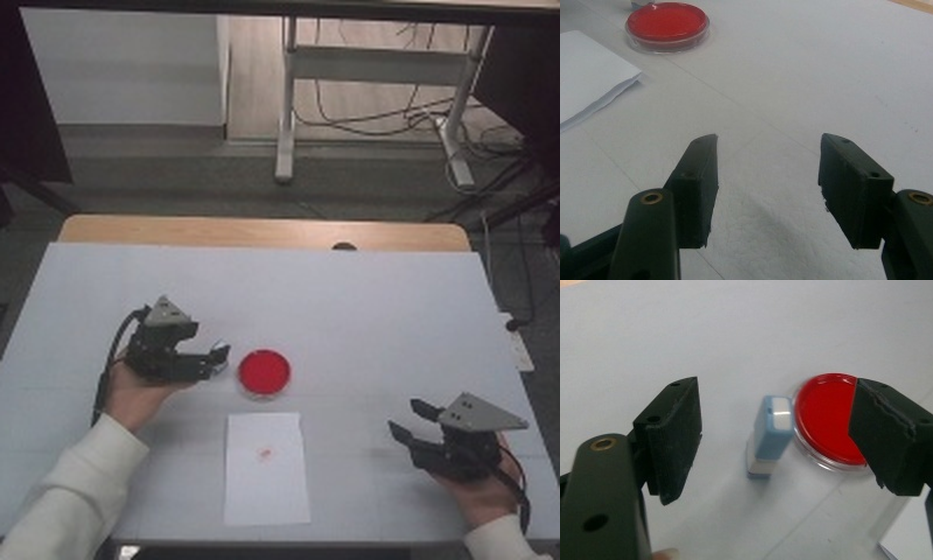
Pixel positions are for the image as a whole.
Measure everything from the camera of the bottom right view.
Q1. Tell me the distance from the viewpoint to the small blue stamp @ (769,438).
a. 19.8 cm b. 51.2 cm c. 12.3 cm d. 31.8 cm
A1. c.

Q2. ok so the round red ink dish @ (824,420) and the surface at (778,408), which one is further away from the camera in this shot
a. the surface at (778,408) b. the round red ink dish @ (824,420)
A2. b.

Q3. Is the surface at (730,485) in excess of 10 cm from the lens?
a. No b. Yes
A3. b.

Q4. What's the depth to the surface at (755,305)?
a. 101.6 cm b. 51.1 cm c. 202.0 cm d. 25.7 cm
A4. d.

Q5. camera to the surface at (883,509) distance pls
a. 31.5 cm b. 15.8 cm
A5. b.

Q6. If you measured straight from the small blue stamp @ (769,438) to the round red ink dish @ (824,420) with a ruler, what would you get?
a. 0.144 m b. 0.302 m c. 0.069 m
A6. c.

